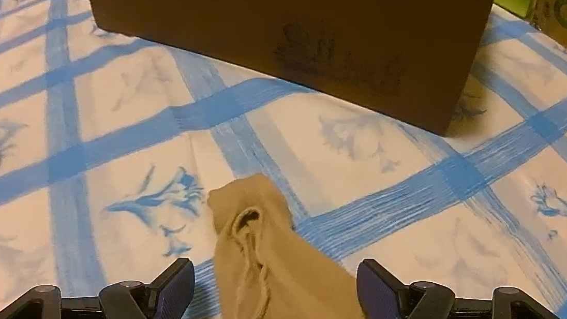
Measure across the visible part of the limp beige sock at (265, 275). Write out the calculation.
Actual size ~ 5.8 cm
Edge pixels: (215, 282), (343, 266)
Size in the image = sqrt((343 - 215)**2 + (282 - 266)**2) = 129 px
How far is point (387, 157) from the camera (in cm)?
22.8
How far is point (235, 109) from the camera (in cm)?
25.6
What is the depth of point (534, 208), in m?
0.201
